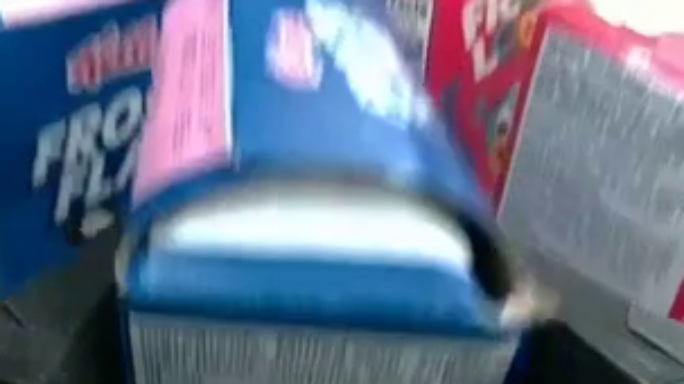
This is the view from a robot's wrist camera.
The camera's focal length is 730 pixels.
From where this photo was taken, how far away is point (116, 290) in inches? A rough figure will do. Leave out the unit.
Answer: 3
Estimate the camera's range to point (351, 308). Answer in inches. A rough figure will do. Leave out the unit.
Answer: 3
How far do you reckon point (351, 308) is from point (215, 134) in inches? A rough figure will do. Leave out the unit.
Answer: 1
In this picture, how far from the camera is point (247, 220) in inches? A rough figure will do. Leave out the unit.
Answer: 3
